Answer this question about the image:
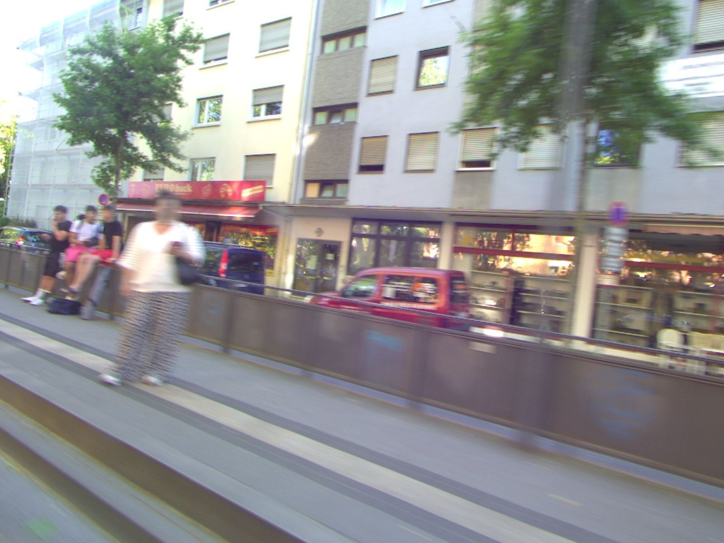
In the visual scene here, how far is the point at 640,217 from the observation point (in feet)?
32.4

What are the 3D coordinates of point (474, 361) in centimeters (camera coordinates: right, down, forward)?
(104, 80, 404)

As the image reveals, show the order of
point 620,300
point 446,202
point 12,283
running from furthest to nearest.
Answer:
point 446,202 > point 620,300 > point 12,283

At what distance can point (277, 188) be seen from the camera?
742 inches

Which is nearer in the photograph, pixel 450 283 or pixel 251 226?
pixel 450 283

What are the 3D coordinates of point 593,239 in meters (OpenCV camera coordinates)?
(6.21, -0.83, 11.65)

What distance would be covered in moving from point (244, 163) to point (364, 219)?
281 inches

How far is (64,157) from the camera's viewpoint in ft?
89.4

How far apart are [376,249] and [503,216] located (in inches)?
203

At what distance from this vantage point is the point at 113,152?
18683mm

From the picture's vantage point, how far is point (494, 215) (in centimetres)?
1201

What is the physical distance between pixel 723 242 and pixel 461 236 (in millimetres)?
6824

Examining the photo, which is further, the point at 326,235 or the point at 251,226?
the point at 251,226

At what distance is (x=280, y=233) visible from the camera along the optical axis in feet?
60.6

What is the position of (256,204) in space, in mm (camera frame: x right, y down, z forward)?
(-4057, -2501, 17728)

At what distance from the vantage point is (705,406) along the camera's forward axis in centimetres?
304

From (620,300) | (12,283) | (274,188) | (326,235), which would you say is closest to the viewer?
(12,283)

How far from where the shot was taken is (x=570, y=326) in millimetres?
8180

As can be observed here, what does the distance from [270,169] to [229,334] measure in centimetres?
1435

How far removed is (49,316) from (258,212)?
36.4ft

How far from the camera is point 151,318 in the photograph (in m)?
4.06

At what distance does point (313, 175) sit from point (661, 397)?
15699 mm

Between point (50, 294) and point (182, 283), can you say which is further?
point (50, 294)
